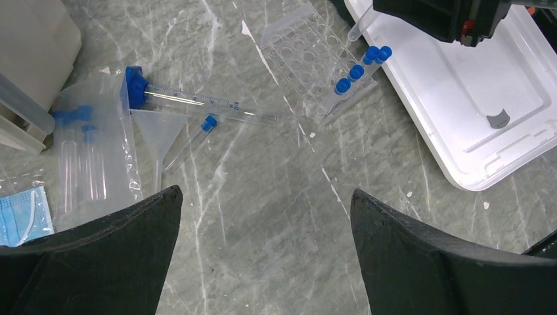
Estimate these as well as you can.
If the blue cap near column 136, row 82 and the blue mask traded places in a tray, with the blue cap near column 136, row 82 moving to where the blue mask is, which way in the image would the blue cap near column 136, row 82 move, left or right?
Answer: left
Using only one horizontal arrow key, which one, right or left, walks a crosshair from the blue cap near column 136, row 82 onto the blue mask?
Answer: left
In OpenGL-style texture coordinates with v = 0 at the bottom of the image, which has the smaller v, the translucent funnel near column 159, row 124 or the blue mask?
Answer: the blue mask
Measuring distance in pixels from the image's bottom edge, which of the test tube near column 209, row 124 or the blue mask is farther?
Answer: the test tube
